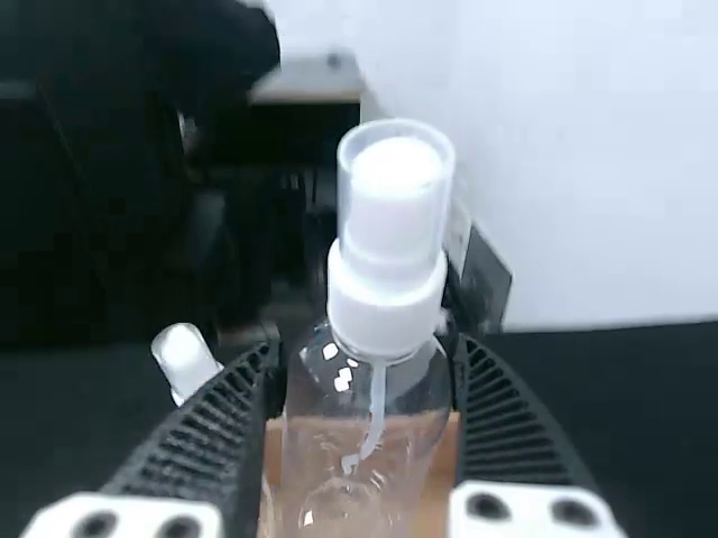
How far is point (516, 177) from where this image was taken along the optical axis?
94.1 cm

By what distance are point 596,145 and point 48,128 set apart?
2.199 feet

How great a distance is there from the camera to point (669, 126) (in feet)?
1.85

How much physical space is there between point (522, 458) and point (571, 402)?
0.956 ft

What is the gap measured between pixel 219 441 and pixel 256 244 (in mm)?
1018

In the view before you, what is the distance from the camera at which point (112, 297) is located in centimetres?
67.9

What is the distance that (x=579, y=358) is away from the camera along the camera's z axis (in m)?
0.39

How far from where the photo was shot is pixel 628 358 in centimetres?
38.3

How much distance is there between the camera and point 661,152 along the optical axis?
1.906ft

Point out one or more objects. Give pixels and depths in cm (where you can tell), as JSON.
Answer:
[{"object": "capped bottle", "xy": [375, 335]}, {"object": "room wall", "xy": [583, 169], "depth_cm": 73.1}]

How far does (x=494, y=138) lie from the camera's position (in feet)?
3.34

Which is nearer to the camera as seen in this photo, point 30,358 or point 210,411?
point 210,411

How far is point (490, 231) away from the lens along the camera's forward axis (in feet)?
3.56

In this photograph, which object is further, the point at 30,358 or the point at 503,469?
the point at 30,358

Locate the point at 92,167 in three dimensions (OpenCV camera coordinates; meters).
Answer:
(-0.304, -0.113, 0.594)

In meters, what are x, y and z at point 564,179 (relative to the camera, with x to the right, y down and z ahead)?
(0.325, -0.129, 0.783)

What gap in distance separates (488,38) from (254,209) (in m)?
0.58

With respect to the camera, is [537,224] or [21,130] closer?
[21,130]
